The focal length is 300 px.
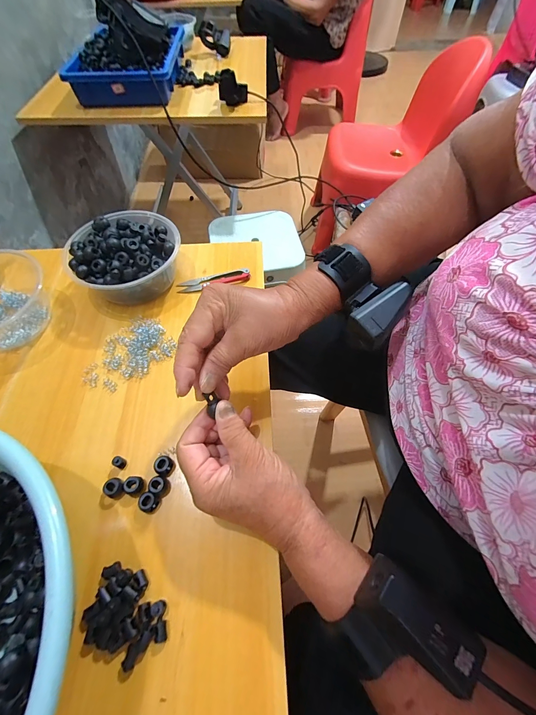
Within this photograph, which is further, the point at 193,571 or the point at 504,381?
the point at 193,571

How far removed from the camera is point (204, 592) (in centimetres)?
25.0

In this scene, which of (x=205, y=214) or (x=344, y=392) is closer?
(x=344, y=392)

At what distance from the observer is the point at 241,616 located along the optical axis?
0.785ft

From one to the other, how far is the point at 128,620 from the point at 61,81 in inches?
40.03

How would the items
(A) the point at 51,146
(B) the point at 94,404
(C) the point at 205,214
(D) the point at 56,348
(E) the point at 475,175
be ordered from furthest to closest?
1. (C) the point at 205,214
2. (A) the point at 51,146
3. (D) the point at 56,348
4. (B) the point at 94,404
5. (E) the point at 475,175

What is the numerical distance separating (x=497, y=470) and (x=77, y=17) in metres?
1.63

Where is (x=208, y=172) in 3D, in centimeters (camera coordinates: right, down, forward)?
(-23.2, -72.0, 116.4)

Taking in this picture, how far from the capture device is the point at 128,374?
35.0 cm

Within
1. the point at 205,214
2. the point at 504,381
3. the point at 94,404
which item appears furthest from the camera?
the point at 205,214

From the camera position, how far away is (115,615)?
23.5 cm

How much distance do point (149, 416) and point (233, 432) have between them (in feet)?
0.44

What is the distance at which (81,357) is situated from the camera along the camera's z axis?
0.36 meters

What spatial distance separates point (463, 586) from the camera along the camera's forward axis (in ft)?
0.91

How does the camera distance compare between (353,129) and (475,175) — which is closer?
(475,175)

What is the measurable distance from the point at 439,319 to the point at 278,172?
1508mm

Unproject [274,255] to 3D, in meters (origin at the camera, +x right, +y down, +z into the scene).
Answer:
(0.019, -0.282, 0.827)

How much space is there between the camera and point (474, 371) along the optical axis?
0.19 metres

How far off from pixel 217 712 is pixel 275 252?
824 mm

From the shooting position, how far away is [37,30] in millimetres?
832

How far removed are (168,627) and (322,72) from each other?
80.97 inches

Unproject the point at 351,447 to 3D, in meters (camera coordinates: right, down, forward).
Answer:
(0.218, 0.236, 0.786)

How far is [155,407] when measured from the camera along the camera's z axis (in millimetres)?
337
